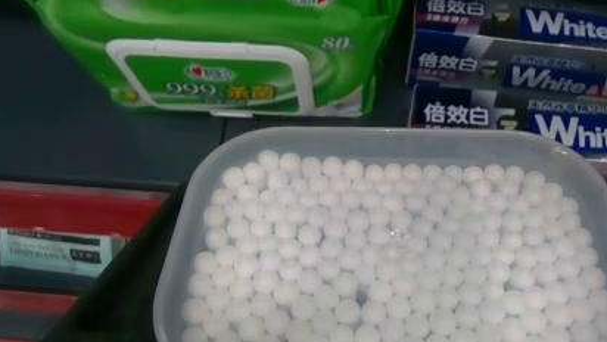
range the point at (271,243) to the price tag seen at (58,249):
29.0 inches
measured depth of the price tag seen at (58,249):
28.8 inches
estimated depth of the point at (288,12):
10.4 inches
